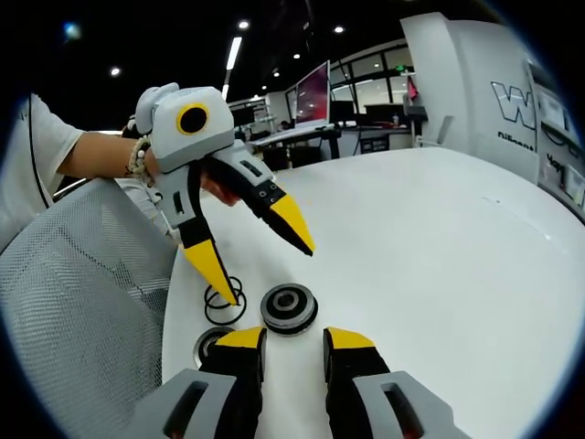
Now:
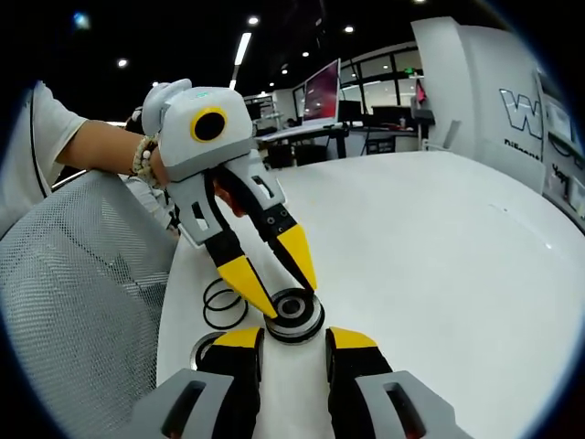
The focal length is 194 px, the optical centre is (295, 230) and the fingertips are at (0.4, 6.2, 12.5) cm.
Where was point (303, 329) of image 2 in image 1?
[297, 320]
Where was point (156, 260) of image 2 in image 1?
[157, 265]
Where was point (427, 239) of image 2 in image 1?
[418, 233]
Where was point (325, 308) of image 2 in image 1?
[318, 301]
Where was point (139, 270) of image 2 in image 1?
[140, 274]
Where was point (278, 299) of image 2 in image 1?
[273, 294]
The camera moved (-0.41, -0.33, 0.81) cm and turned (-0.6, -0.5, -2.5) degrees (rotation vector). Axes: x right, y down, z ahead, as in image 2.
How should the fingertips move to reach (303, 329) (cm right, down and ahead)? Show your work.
Same point in image 1: (297, 320)
Lens distortion: small
Corrected for the turn = (297, 320) rotated by (0.6, 0.5, 2.5) degrees = (295, 318)
Disparity in y = 318 − 329 = -11 px
Pixels from centre = 318 − 230 = 88 px
Depth = (focal length × move down − pixels from centre × move ahead) ÷ disparity = (194 × (-0.33) − 88 × 0.81) ÷ (-11) = (-64.02 − 71.28) ÷ (-11) = -135.3 ÷ (-11) = 12.3 cm
Right of the camera ≈ 0.6 cm
Down from the camera ≈ 6.9 cm
From the fingertips = (right, down, depth) − fingertips = (0.6, 6.9, 12.3) − (0.4, 6.2, 12.5) = (0.2, 0.7, -0.2) cm
Would closing now pinch that exact spot? yes
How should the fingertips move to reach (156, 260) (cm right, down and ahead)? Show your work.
Same point in image 1: (157, 265)
Lens distortion: too large to triangulate
Estimated depth ≈ 22.1 cm
Right of the camera ≈ -19.6 cm
Down from the camera ≈ 4.2 cm
From the fingertips = (right, down, depth) − fingertips = (-19.6, 4.2, 22.1) − (0.4, 6.2, 12.5) = (-20.0, -2.0, 9.6) cm
Would closing now pinch that exact spot? no
